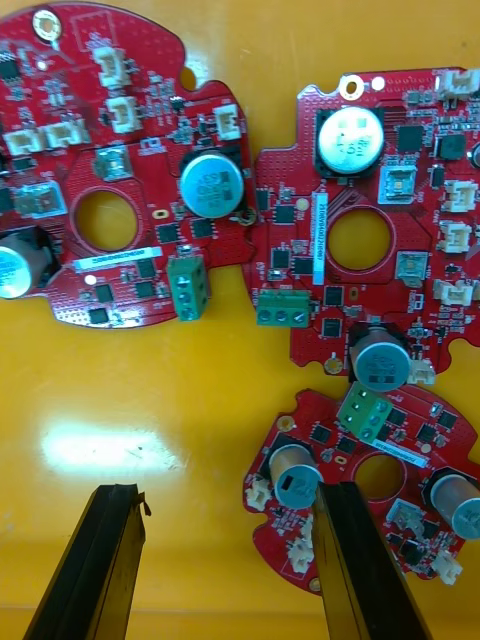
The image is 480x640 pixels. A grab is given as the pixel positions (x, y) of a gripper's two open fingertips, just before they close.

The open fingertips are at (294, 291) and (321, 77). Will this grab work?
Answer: No

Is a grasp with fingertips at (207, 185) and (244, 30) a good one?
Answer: No

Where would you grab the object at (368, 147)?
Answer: [[318, 207], [361, 58]]

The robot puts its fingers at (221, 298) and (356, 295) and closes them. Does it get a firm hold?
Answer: No

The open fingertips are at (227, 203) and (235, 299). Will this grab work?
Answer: No

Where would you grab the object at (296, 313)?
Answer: [[286, 257], [286, 346]]

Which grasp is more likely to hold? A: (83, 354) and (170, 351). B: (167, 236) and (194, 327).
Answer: B

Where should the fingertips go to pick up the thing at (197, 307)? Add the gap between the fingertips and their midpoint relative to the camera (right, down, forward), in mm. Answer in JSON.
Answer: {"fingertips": [[188, 236], [195, 324]], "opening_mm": 30, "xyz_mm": [-12, -9, 124]}

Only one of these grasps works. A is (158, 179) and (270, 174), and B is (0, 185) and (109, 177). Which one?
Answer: A

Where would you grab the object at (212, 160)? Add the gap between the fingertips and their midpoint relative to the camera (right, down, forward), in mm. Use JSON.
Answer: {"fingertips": [[146, 168], [279, 194]], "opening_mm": 38, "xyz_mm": [-5, -36, 110]}

